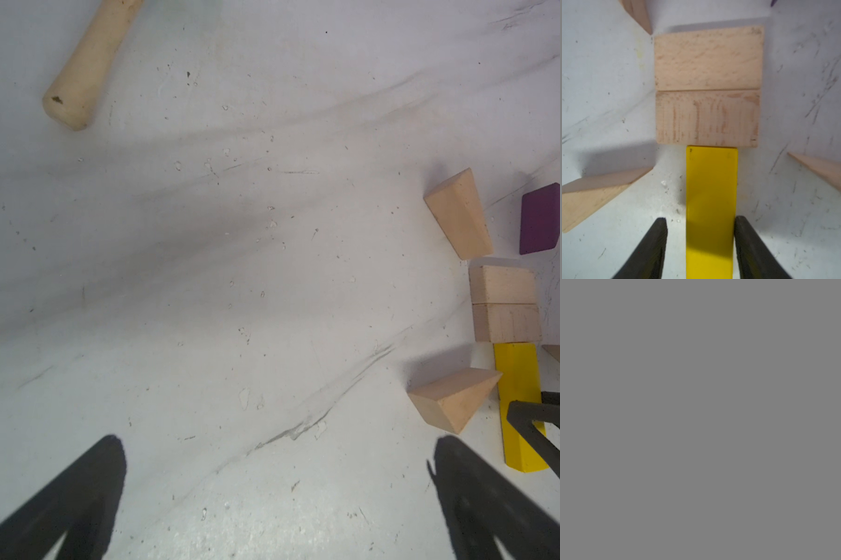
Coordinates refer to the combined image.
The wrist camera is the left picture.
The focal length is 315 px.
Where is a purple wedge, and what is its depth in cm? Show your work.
Pixel: (545, 218)
Endpoints: (545, 250), (548, 185)
Apparent span = sqrt((548 - 545)^2 + (250 - 185)^2) = 65 px
Actual span: about 5.7 cm
Depth = focal length * actual span / apparent span = 315 * 5.7 / 65 = 27.6 cm
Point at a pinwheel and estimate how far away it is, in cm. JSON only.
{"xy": [506, 311], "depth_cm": 25.6}
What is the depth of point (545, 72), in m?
0.347
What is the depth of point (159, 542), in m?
0.169
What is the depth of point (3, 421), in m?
0.155
